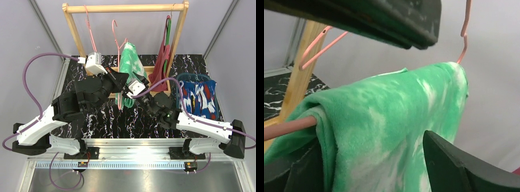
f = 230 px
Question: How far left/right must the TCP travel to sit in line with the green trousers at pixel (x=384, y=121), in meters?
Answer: 0.004 metres right

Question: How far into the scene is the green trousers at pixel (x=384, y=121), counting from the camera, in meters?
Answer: approximately 0.130 metres

